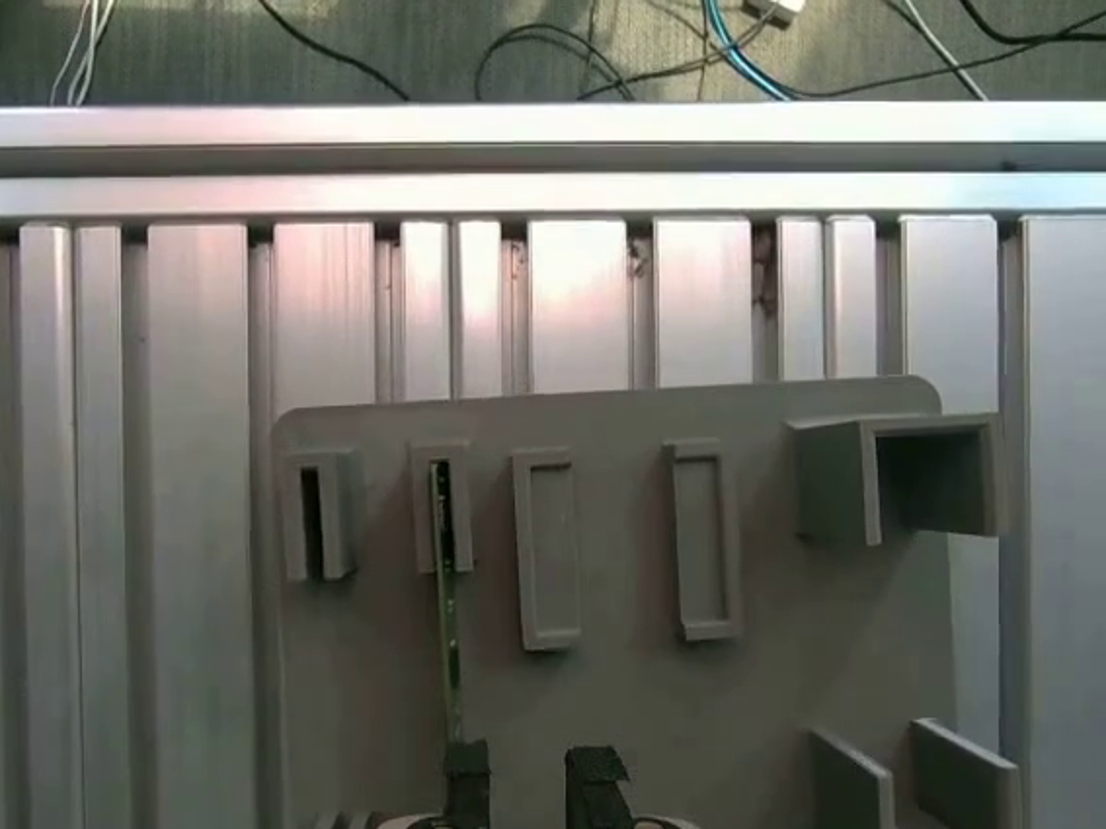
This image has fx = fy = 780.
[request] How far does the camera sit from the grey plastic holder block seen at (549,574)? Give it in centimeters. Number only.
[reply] 22.7
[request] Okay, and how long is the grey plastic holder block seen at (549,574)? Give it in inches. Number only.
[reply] 2.3
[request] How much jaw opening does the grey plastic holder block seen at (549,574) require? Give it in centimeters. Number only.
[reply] 1.8
